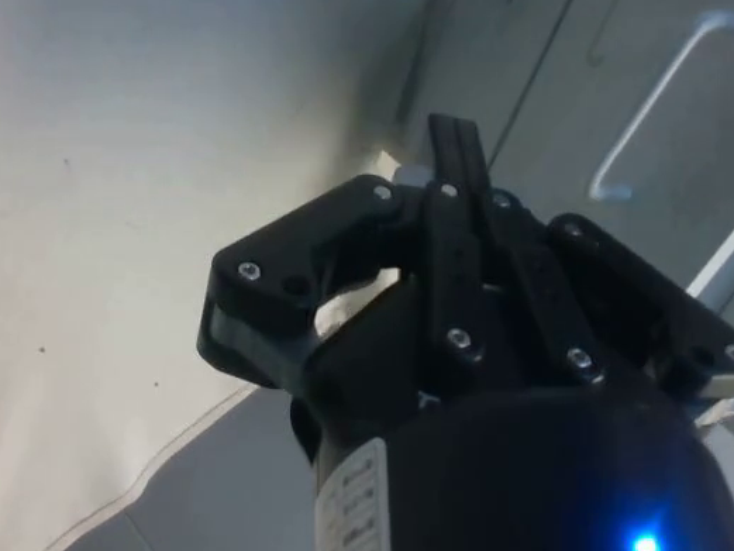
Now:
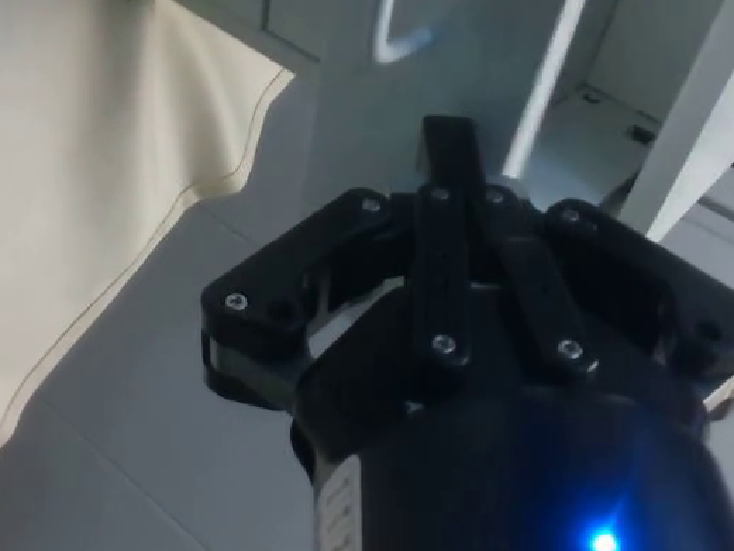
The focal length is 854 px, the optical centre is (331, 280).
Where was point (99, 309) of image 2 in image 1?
[240, 400]
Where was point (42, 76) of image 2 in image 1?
[280, 199]
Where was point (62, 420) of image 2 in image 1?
hidden
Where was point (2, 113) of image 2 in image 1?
[242, 222]
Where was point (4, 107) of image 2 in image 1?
[246, 218]
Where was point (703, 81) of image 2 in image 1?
out of view
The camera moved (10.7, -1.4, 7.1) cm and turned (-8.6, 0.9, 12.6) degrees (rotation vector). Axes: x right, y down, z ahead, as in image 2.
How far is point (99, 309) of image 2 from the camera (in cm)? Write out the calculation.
Match in image 1: (240, 400)
Lens distortion: small
With the camera's turn undone = (240, 400) rotated by (8.6, -0.9, -12.6) degrees = (242, 290)
Parallax in x = 242 - 99 = 143 px
Pixels from centre = 242 - 331 = -89 px
Depth = (focal length * move right - pixels from centre * move ahead) / parallax = (854 * 10.7 - (-89) * 7.1) / 143 = (9137.8 - (-631.9)) / 143 = 9769.7 / 143 = 68.3 cm
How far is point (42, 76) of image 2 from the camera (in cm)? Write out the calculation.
Match in image 1: (280, 199)
Lens distortion: small
With the camera's turn undone = (280, 199) rotated by (8.6, -0.9, -12.6) degrees = (234, 83)
Parallax in x = 234 - 42 = 192 px
Pixels from centre = 234 - 331 = -97 px
Depth = (focal length * move right - pixels from centre * move ahead) / parallax = (854 * 10.7 - (-97) * 7.1) / 192 = (9137.8 - (-688.7)) / 192 = 9826.5 / 192 = 51.2 cm
